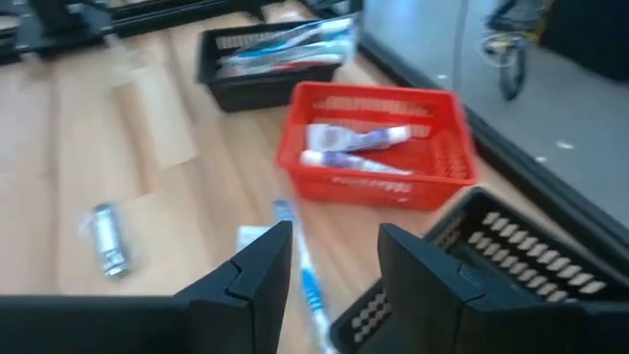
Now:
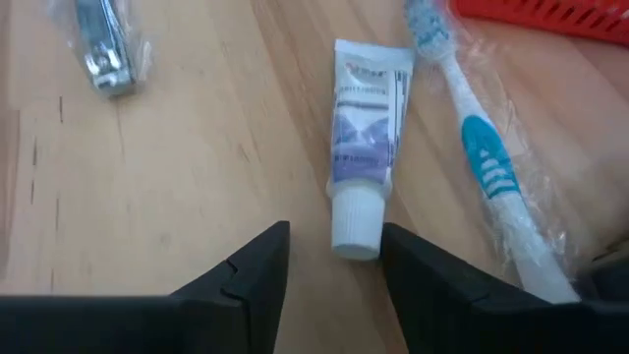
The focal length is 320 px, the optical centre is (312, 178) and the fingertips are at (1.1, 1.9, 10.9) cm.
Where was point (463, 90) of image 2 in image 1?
[302, 251]
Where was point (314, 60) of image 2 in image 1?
[227, 238]
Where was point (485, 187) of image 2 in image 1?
[310, 306]
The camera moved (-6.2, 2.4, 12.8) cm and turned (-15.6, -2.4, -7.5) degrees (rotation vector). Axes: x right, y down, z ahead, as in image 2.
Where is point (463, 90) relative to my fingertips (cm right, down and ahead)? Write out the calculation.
In image 1: (302, 251)
Lens distortion: small
With the camera's turn undone = (302, 251) rotated by (15.6, 2.4, 7.5) degrees = (312, 162)
Disparity in x = 312 - 463 = -151 px
Pixels from centre = 312 - 312 = 0 px
Depth = (focal length * move right - pixels from centre * move ahead) / disparity = (320 * (-6.2) - 0 * 12.8) / (-151) = (-1984 - 0) / (-151) = -1984 / (-151) = 13.1 cm
Right of the camera = (x - centre x) * depth / focal length = (463 - 312) * 13.1 / 320 = 6.2 cm
Down from the camera = (y - centre y) * depth / focal length = (90 - 178) * 13.1 / 320 = -3.6 cm
From the fingertips = (right, down, depth) - fingertips = (6.2, -3.6, 13.1) - (1.1, 1.9, 10.9) = (5.1, -5.5, 2.2) cm
Would closing now pinch that exact spot? no
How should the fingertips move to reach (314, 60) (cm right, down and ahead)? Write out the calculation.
In image 1: (227, 238)
Lens distortion: small
With the camera's turn undone = (227, 238) rotated by (15.6, 2.4, 7.5) degrees = (241, 140)
Disparity in y = 140 - 60 = 80 px
Pixels from centre = 140 - 178 = -38 px
Depth = (focal length * move down - pixels from centre * move ahead) / disparity = (320 * 2.4 - (-38) * 12.8) / 80 = (768 - (-486.4)) / 80 = 1254.4 / 80 = 15.7 cm
Right of the camera = (x - centre x) * depth / focal length = (314 - 312) * 15.7 / 320 = 0.1 cm
Down from the camera = (y - centre y) * depth / focal length = (60 - 178) * 15.7 / 320 = -5.8 cm
From the fingertips = (right, down, depth) - fingertips = (0.1, -5.8, 15.7) - (1.1, 1.9, 10.9) = (-1.0, -7.7, 4.8) cm
Would closing now pinch that exact spot? no
